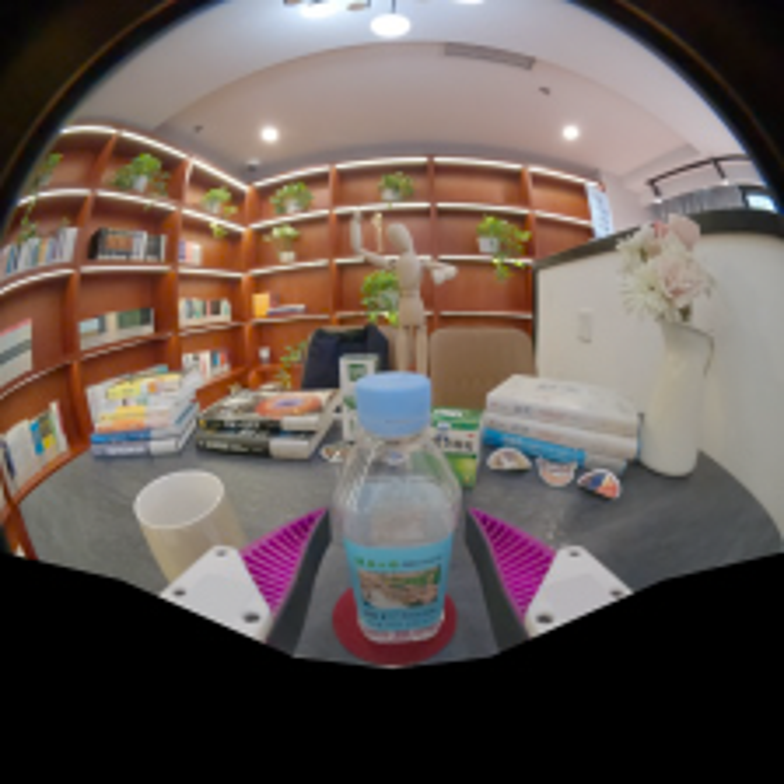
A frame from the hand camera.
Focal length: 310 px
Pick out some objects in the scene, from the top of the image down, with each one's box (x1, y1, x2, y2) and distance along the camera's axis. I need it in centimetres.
- wooden bookshelf: [0, 126, 592, 556]; 227.8 cm
- green potted plant: [378, 172, 413, 203]; 203.3 cm
- green potted plant: [270, 182, 312, 214]; 205.8 cm
- wooden mannequin: [350, 210, 458, 374]; 43.2 cm
- green potted plant: [476, 217, 532, 280]; 204.4 cm
- green potted plant: [262, 224, 301, 262]; 221.1 cm
- green potted plant: [360, 270, 399, 326]; 224.4 cm
- beige chair: [430, 329, 536, 410]; 105.4 cm
- green potted plant: [276, 340, 308, 388]; 250.7 cm
- book: [486, 374, 640, 438]; 37.5 cm
- book: [200, 388, 340, 430]; 49.7 cm
- book: [91, 402, 200, 444]; 49.9 cm
- book: [483, 410, 640, 458]; 31.8 cm
- book: [483, 427, 626, 472]; 43.9 cm
- white cup: [133, 469, 245, 581]; 19.4 cm

